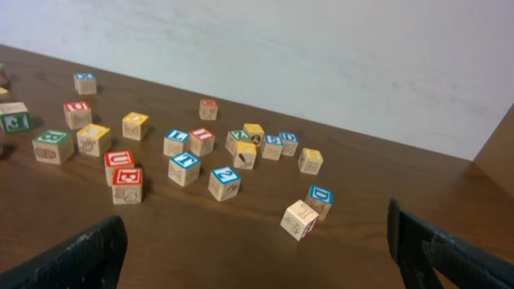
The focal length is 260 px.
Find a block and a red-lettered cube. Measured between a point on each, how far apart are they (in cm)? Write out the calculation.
Block: at (300, 216), depth ~ 30.8 cm
Red-lettered cube: at (127, 180), depth ~ 29.1 cm
Gap in the image plane ~ 20.2 cm
Depth gap = 30.8 - 29.1 = 1.7 cm
Straight-line distance = sqrt(gap in the image plane**2 + depth gap**2) = sqrt(20.2**2 + 1.7**2) = 20.3 cm
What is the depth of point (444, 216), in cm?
42.8
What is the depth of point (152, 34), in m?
0.562
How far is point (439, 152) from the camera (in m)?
0.656
